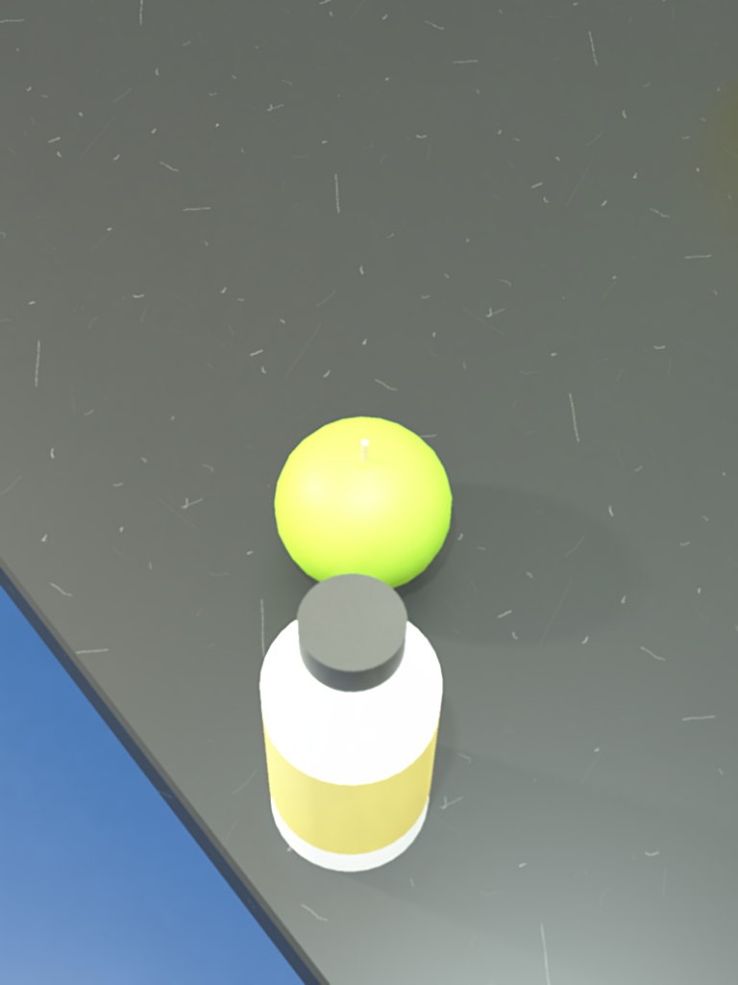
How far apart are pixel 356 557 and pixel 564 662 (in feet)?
0.283

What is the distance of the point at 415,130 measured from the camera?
0.695 meters

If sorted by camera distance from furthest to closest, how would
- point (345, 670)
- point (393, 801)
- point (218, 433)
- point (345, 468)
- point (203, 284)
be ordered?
1. point (203, 284)
2. point (218, 433)
3. point (345, 468)
4. point (393, 801)
5. point (345, 670)

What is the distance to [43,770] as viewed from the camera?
1301mm

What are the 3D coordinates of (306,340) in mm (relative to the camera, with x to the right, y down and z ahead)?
(-25, -62, 628)

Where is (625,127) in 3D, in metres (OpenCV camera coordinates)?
(0.115, -0.164, 0.698)

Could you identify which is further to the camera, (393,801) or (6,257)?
(6,257)

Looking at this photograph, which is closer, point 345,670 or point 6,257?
point 345,670

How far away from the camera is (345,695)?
0.425 metres

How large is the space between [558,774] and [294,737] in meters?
0.126

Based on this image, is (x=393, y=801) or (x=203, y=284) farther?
(x=203, y=284)

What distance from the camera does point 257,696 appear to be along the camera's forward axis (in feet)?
1.776

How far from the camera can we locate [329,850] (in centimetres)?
49.4

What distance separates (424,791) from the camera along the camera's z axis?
19.17 inches

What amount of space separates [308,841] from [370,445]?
0.133m

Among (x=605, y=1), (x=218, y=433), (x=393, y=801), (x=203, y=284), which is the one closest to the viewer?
(x=393, y=801)

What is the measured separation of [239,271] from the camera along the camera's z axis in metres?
0.648

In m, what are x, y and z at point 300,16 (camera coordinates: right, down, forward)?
(-0.032, -0.224, 0.735)

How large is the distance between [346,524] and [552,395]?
0.433 feet

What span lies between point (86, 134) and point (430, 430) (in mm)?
219

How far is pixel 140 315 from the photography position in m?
0.634

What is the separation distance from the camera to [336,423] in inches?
21.51

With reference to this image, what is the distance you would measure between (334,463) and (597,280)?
0.179m
